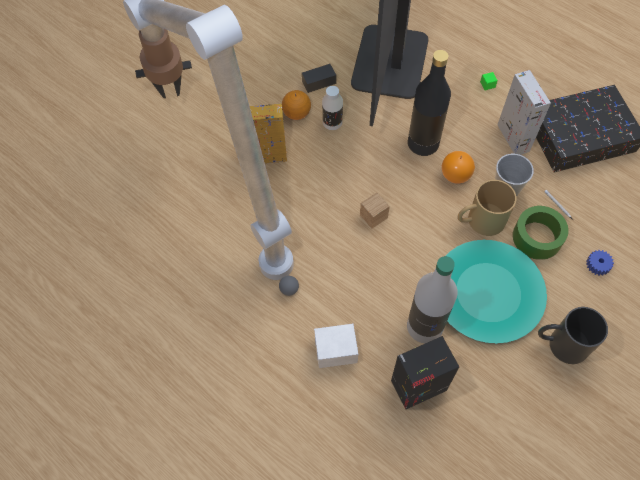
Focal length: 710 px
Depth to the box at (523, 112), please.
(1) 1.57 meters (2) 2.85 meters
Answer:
1
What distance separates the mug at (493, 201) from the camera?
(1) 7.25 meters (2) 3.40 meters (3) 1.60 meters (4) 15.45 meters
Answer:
3
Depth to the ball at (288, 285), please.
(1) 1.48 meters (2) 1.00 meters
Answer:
1
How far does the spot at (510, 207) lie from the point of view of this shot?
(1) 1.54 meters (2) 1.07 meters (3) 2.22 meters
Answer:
1
